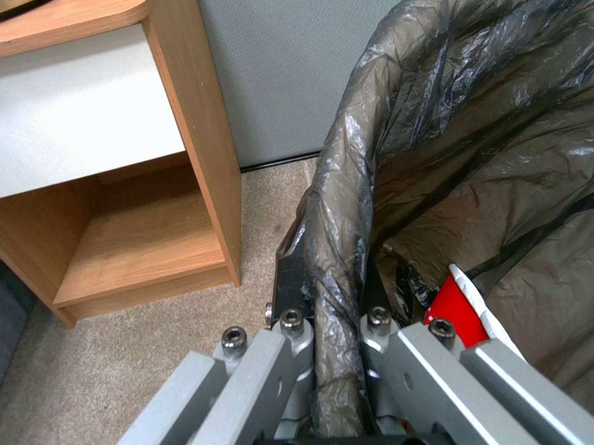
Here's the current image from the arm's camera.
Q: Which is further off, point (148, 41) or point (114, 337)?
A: Point (114, 337).
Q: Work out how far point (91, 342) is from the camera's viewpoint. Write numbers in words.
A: Sixty-two centimetres.
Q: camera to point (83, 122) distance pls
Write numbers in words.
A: Forty-two centimetres.
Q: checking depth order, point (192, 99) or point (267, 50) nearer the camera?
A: Point (192, 99).
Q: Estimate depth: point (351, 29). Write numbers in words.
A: Sixty-nine centimetres.
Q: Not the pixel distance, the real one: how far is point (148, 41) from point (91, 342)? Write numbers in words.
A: Forty-nine centimetres.
